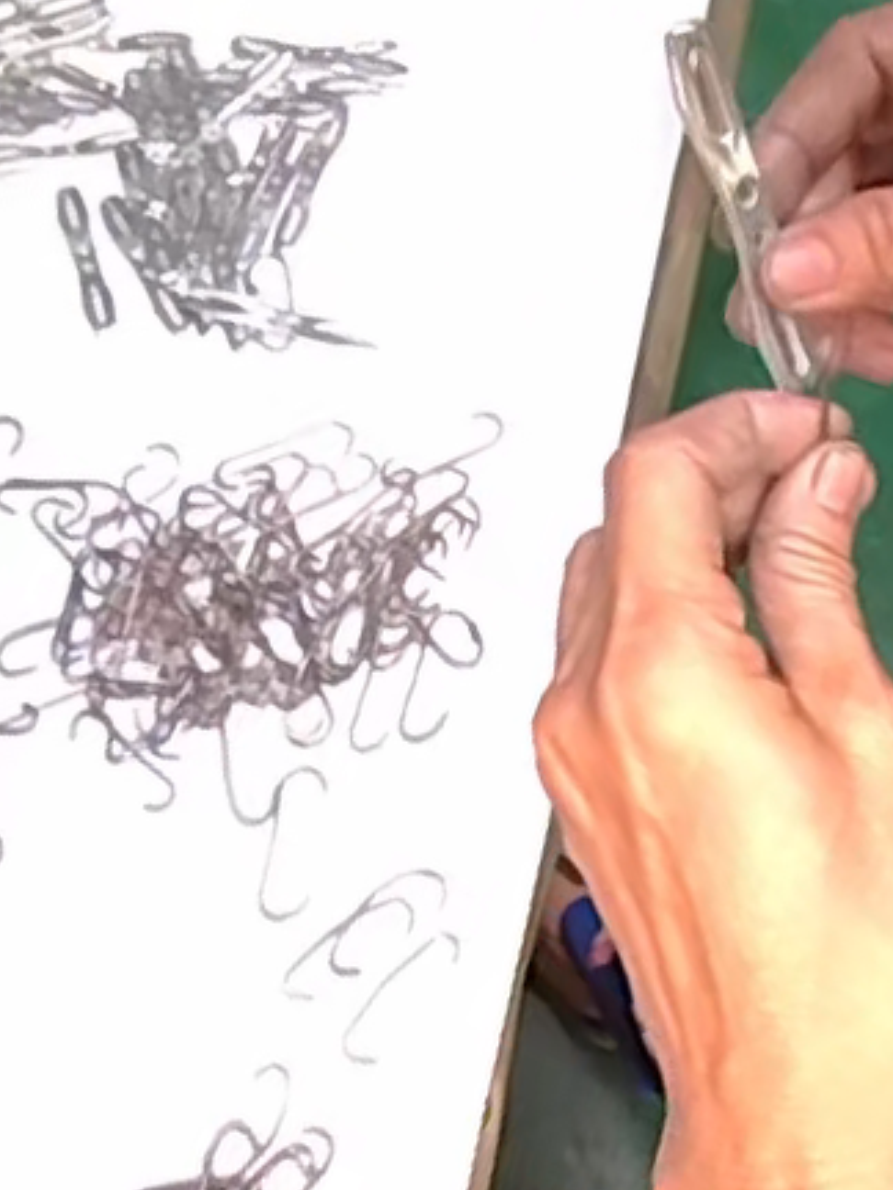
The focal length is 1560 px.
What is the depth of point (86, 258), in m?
0.555
